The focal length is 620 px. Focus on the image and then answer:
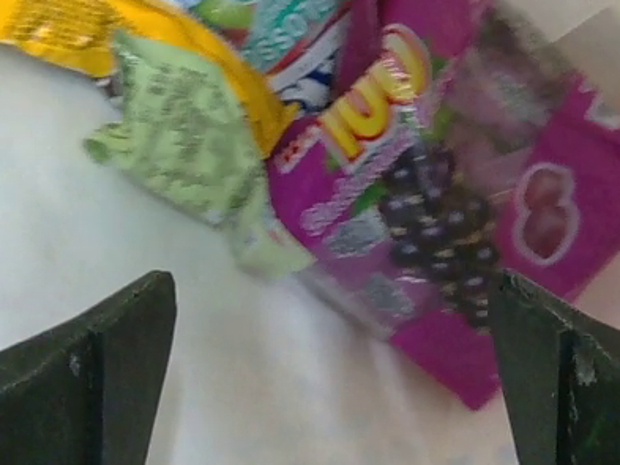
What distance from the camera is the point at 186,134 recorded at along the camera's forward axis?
0.236 meters

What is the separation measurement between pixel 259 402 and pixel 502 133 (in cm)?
14.8

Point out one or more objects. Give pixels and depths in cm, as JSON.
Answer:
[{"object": "pale green packet", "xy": [185, 123], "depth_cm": 23.4}, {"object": "crumpled orange-yellow packet", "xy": [57, 13], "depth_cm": 22.6}]

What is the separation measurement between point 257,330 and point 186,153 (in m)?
0.080

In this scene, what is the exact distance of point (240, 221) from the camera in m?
0.254

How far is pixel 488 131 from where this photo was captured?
0.246 meters

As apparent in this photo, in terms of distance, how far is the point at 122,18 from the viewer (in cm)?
22.8

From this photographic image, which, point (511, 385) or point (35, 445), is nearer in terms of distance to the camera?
point (35, 445)

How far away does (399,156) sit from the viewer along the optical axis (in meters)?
0.226

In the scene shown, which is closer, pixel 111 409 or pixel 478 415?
pixel 111 409

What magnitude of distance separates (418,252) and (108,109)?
0.138 m

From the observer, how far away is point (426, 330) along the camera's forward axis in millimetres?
267

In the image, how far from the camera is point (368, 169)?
230mm

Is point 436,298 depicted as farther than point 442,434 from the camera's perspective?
No

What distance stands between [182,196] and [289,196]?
4.2cm

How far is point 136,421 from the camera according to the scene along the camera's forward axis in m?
0.122

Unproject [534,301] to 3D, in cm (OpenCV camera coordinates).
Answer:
(4.3, 1.3, 11.8)

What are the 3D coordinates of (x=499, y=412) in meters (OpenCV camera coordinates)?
(0.102, 0.097, 0.331)
